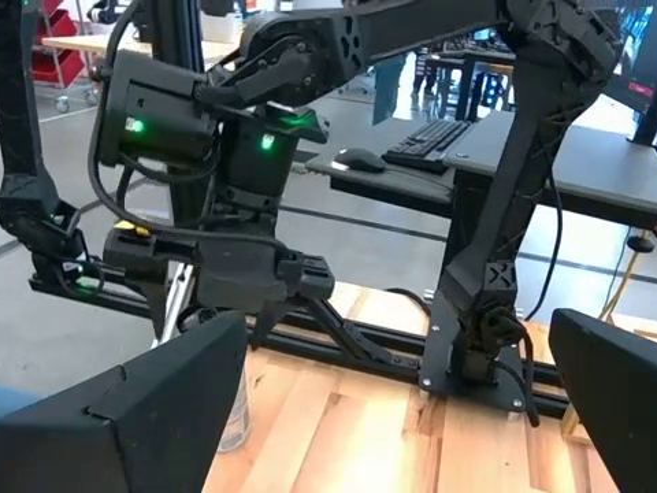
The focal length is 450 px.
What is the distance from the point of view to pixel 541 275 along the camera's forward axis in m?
2.240

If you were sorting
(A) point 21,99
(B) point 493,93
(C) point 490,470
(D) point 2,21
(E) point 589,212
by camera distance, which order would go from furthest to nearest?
(B) point 493,93, (E) point 589,212, (A) point 21,99, (D) point 2,21, (C) point 490,470

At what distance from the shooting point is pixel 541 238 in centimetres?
261.6

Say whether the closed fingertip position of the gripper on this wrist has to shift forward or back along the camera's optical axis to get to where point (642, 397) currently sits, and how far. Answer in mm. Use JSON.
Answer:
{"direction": "back", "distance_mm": 36}

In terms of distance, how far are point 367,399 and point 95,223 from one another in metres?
2.450

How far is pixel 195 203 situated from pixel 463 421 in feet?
1.305

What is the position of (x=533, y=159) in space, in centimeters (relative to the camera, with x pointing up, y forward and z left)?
(8.1, 39.7, -19.1)

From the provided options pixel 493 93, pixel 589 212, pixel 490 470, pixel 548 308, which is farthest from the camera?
pixel 493 93

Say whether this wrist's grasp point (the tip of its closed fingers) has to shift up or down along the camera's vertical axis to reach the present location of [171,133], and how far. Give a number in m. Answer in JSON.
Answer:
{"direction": "up", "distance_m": 0.094}

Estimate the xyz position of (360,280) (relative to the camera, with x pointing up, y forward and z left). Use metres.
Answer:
(-0.169, 2.219, -0.167)

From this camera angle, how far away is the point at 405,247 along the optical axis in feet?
8.295

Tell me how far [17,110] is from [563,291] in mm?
2250

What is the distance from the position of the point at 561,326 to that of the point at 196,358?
0.080 meters

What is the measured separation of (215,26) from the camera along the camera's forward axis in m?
2.332

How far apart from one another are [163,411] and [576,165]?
1002 millimetres

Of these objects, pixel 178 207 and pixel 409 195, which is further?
pixel 409 195

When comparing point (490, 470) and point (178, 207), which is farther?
point (178, 207)

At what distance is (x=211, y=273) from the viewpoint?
1.019 feet

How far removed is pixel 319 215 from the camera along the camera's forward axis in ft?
9.334

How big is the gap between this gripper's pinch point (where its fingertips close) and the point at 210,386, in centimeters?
4.7

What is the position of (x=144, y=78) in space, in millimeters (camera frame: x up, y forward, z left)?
(107, 290, 116)

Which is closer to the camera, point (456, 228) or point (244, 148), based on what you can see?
point (244, 148)

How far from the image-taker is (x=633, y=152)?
0.993 m

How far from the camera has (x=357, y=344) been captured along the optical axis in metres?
0.549

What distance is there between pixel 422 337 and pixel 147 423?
0.555 meters

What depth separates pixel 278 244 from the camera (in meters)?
0.330

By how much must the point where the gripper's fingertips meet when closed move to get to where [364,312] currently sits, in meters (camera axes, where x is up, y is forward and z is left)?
(-0.082, 0.561, -0.037)
